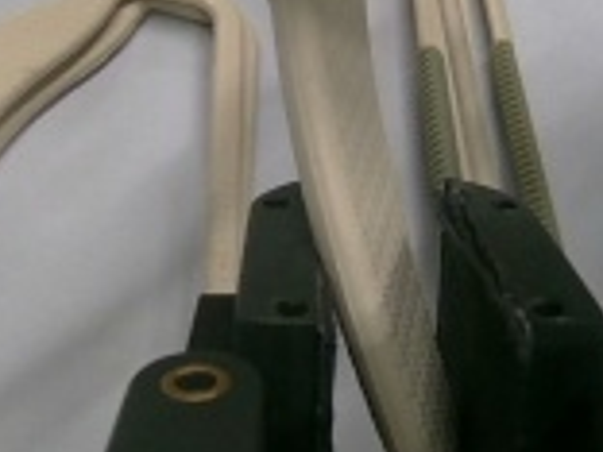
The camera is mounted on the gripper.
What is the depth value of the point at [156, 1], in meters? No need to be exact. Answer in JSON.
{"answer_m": 0.18}
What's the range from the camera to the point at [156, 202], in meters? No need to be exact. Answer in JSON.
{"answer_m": 0.16}
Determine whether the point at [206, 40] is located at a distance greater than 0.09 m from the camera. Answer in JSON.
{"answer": true}
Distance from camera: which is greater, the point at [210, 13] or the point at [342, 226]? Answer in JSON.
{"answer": "point at [210, 13]"}
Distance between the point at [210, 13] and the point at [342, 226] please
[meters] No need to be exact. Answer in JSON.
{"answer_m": 0.11}
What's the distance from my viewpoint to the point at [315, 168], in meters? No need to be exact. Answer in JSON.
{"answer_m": 0.09}
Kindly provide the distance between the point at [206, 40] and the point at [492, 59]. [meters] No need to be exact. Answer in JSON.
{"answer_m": 0.08}
